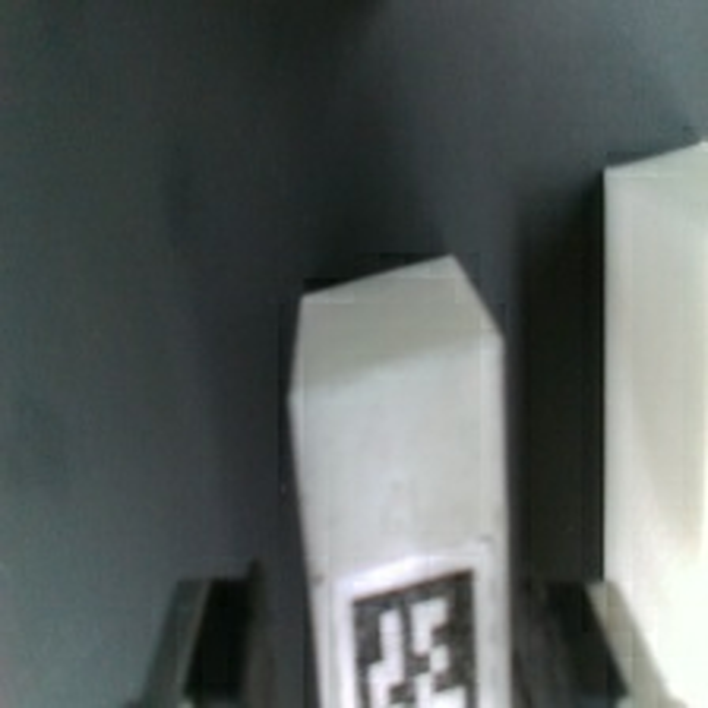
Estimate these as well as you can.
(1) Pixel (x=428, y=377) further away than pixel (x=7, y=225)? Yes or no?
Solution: No.
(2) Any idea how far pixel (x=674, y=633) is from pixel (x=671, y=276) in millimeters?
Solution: About 36 mm.
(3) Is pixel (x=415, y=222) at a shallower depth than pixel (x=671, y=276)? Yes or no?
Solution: No.
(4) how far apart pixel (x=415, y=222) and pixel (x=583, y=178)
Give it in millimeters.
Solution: About 34 mm.
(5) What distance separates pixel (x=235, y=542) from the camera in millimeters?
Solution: About 110 mm.
